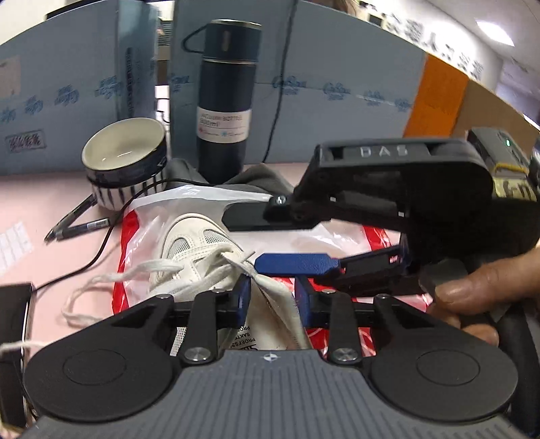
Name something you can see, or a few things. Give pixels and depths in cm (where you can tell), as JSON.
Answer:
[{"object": "plastic bag", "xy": [337, 236]}, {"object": "white sneaker", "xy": [195, 252], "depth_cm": 18.2}, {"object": "lace", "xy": [266, 280]}]

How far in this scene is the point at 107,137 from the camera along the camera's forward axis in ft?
0.934

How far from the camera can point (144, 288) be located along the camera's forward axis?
0.625 ft

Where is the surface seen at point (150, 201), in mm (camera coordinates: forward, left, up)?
(250, 129, 20)

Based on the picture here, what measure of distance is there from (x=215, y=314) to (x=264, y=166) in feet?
0.770

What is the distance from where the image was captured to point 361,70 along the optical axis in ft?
1.182

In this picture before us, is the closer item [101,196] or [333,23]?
[101,196]

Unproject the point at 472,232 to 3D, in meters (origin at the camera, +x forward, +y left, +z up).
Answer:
(0.097, -0.101, -0.006)

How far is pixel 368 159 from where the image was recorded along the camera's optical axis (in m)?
0.091

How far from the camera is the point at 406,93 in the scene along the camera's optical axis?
0.420 metres

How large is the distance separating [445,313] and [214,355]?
0.105 m

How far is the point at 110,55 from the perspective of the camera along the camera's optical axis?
9.43 inches

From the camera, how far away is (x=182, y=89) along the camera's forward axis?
0.297 metres

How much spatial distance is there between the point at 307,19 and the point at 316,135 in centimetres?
20.7

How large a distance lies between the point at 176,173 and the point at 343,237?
0.756 feet

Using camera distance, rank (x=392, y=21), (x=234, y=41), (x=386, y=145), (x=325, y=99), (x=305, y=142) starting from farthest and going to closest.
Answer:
(x=392, y=21) → (x=305, y=142) → (x=325, y=99) → (x=234, y=41) → (x=386, y=145)

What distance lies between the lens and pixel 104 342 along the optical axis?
55 mm

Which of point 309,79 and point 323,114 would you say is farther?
point 323,114
